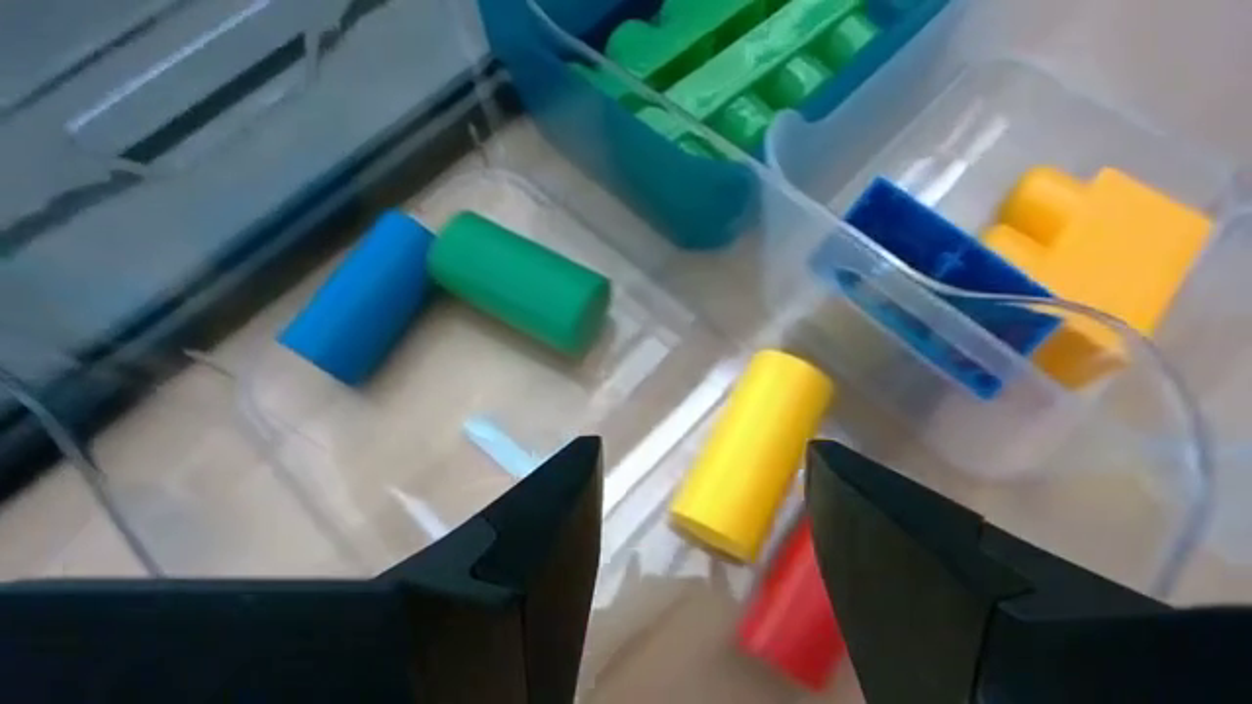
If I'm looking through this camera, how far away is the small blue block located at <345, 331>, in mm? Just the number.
220
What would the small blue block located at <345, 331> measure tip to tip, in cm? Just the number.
6.2
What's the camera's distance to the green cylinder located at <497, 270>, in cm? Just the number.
22.3
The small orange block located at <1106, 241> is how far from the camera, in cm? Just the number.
20.9
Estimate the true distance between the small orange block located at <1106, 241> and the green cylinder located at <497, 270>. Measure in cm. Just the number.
20.6
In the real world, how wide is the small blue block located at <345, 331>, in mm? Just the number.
30
